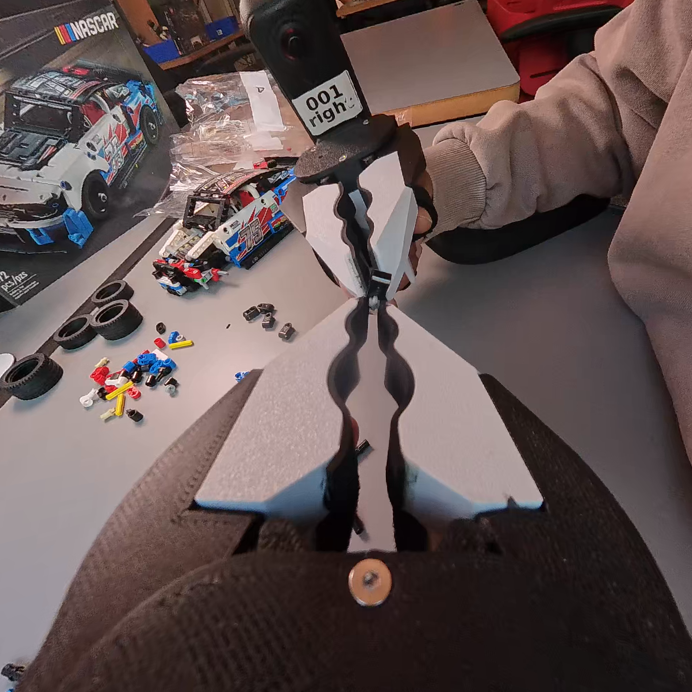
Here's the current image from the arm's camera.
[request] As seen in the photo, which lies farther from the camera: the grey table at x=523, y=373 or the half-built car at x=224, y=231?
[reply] The half-built car
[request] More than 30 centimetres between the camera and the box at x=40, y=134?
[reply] Yes
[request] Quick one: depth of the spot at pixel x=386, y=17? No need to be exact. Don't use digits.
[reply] Two hundred twenty-three centimetres
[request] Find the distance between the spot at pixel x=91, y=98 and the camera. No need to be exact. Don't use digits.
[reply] Fifty-four centimetres
